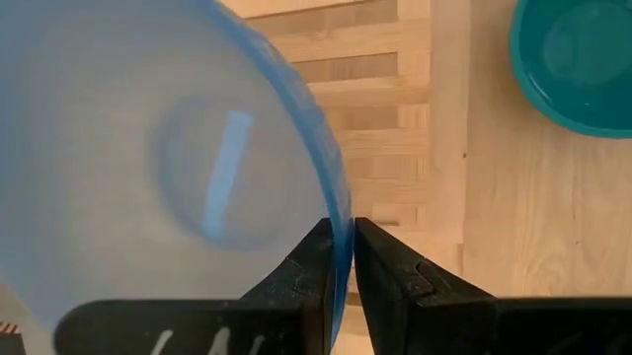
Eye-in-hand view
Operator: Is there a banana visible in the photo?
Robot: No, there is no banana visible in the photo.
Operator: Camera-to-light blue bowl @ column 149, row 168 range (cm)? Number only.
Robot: 17
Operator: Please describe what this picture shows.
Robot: A black gripper holds the rim of a translucent light blue bowl above a wooden surface with a slatted or woven wooden section, while a teal bowl rests in the upper right.
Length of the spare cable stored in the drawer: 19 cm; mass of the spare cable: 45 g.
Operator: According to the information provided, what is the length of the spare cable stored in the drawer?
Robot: 19 cm
